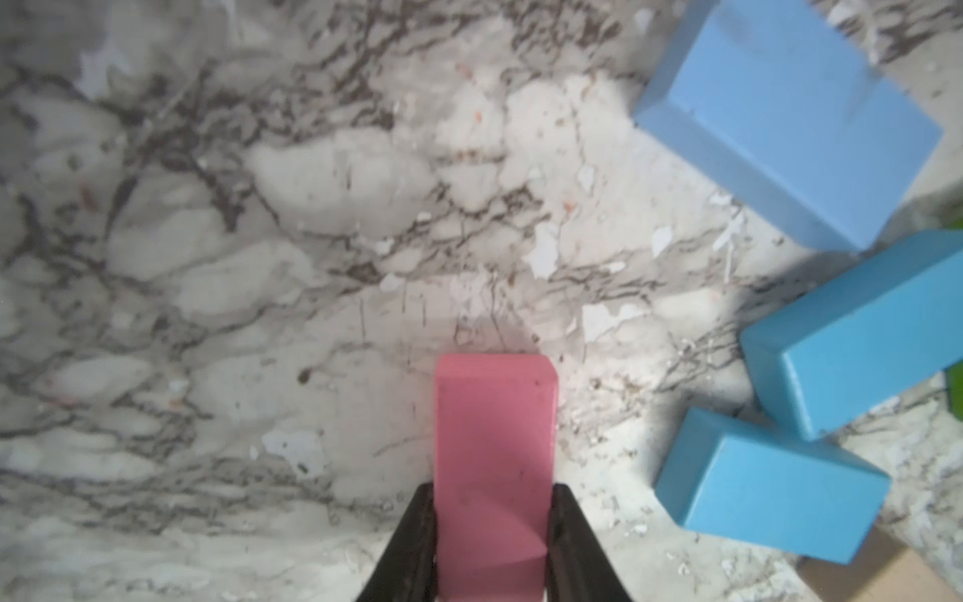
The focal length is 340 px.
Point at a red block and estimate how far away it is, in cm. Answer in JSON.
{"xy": [489, 569], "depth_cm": 8.1}
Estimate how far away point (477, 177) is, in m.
0.082
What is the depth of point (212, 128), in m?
0.075
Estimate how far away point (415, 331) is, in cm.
8.8
